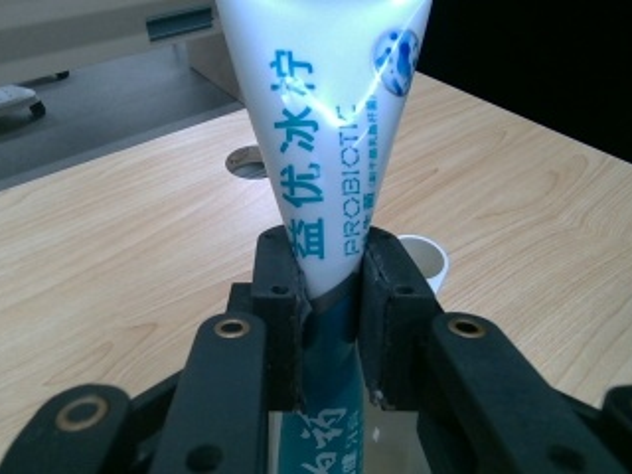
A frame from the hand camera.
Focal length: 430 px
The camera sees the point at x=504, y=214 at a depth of 32.0 cm.
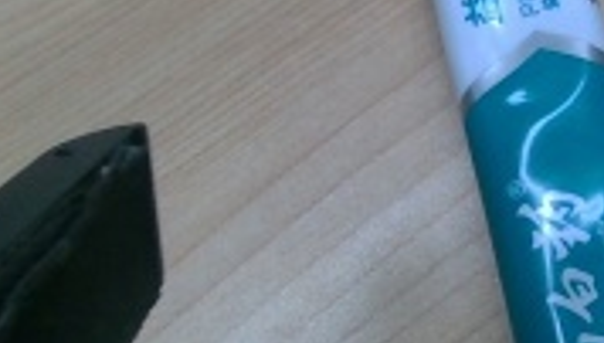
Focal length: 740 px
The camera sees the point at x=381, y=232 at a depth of 16.7 cm.
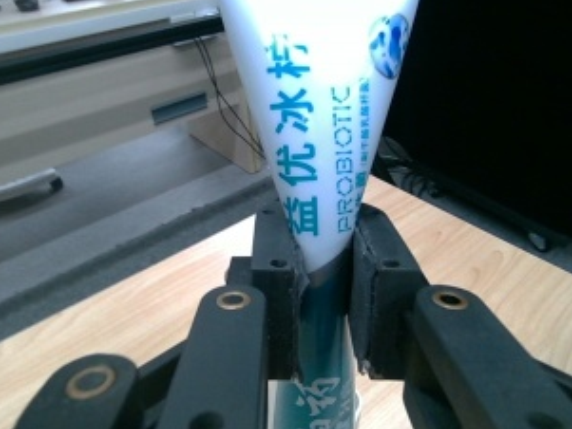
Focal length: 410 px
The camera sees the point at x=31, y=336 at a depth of 39.7 cm.
